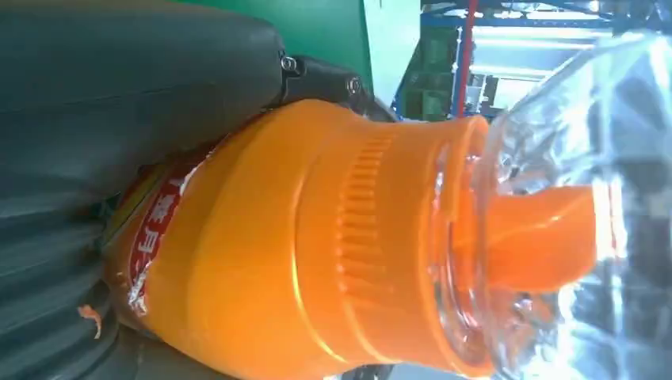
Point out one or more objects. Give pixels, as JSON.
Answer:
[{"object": "bottle", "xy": [301, 238]}]

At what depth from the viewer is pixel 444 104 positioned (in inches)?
126.06
